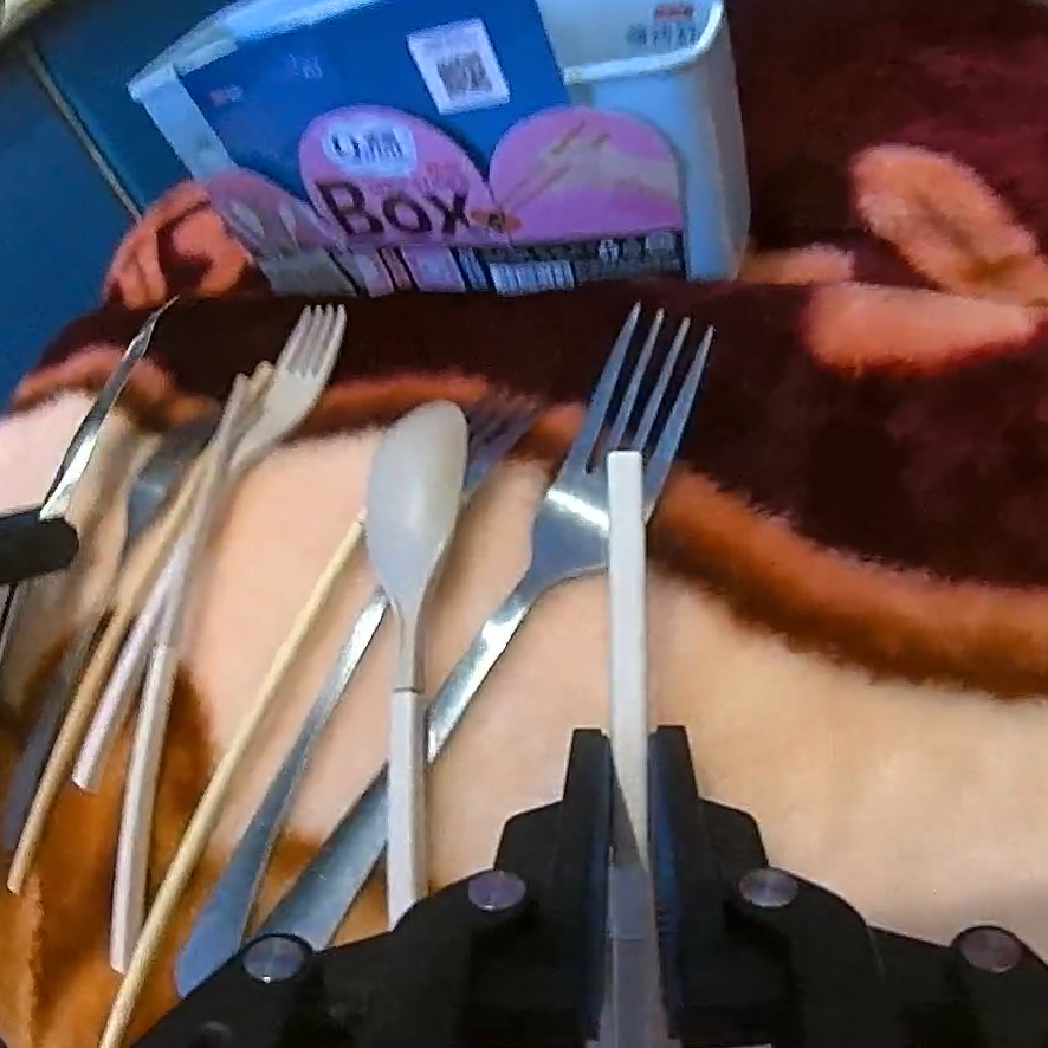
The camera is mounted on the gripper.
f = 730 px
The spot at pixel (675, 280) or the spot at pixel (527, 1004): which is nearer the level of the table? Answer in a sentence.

Of the spot at pixel (675, 280) and the spot at pixel (527, 1004), the spot at pixel (675, 280) is lower.

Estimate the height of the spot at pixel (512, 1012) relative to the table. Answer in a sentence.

Relative to the table, the height of the spot at pixel (512, 1012) is 6.4 cm.

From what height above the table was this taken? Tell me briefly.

The lens's height over the table is 13.5 cm.

